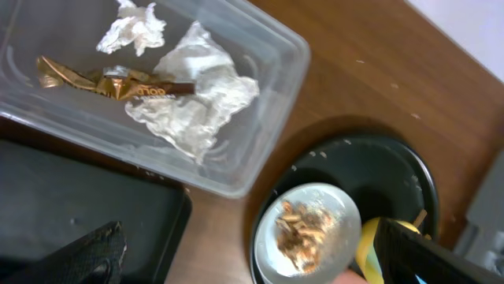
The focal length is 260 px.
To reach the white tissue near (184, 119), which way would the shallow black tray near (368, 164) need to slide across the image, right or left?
Left.
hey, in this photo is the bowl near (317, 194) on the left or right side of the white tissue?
Right.
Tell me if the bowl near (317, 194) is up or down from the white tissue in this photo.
Down.
